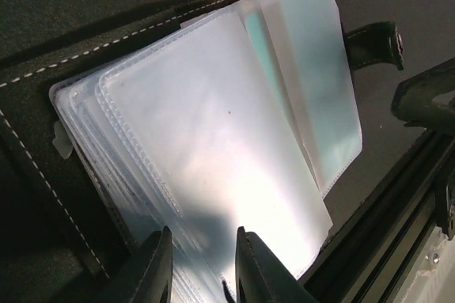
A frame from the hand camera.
> from the fingertips, is the black stitched cover at pixel (x=20, y=130) under 2.8 cm away
(a) No
(b) Yes
(a)
